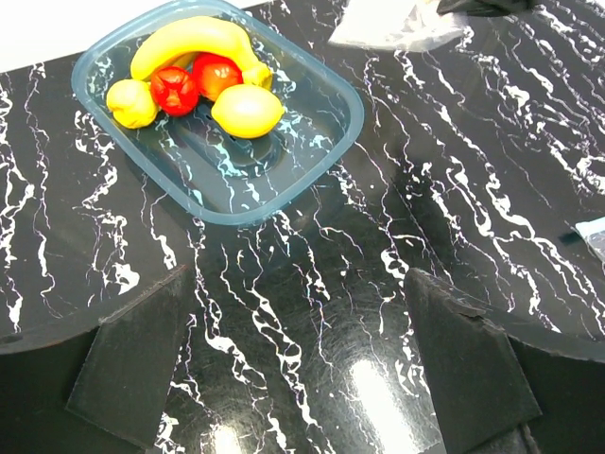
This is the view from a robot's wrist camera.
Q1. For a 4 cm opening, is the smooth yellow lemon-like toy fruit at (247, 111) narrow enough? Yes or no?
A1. No.

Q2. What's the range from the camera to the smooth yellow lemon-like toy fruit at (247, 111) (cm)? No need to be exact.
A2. 45

